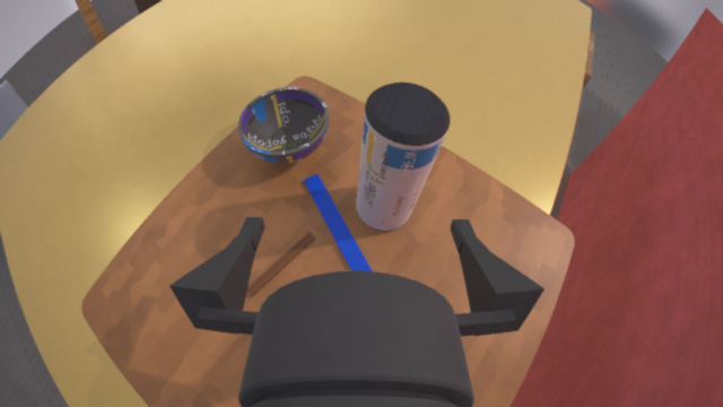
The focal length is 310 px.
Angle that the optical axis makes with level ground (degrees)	62
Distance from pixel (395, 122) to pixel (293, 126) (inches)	7
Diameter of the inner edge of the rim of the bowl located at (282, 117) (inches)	3
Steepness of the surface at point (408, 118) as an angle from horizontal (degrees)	0
